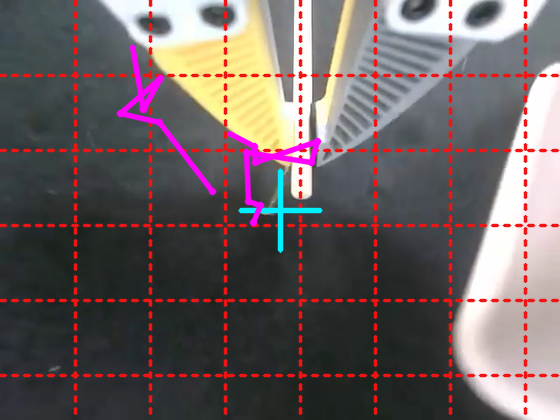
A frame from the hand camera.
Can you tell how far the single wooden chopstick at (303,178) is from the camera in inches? 5.0
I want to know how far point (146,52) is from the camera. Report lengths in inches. 6.6
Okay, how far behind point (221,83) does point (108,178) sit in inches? 2.0
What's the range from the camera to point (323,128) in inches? 4.5
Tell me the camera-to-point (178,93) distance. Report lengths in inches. 6.3
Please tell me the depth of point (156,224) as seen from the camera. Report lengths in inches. 5.4
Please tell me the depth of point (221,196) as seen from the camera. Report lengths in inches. 5.6
